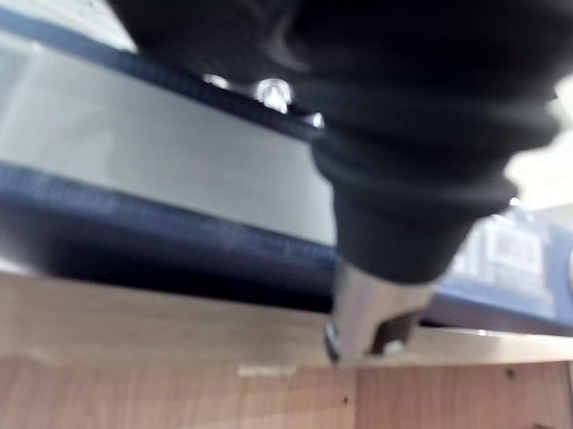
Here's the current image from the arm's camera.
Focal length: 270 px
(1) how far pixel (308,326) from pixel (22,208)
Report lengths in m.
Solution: Straight line: 0.09 meters.
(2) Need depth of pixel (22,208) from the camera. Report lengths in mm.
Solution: About 67 millimeters.
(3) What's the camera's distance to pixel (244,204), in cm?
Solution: About 8 centimeters.
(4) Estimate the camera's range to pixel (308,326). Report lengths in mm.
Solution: Maybe 97 millimeters.
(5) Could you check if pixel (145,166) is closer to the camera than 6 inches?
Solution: yes
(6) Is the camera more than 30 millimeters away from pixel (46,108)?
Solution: yes
